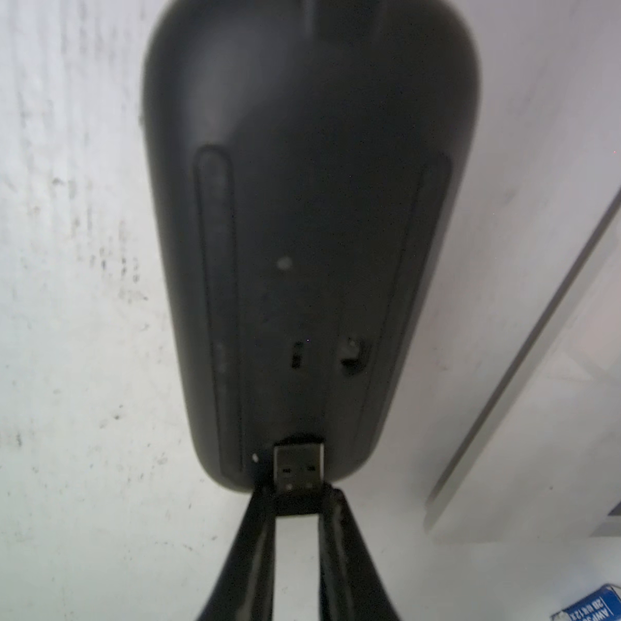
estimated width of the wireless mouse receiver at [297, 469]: 1.3 cm
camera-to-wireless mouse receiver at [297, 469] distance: 8.6 cm
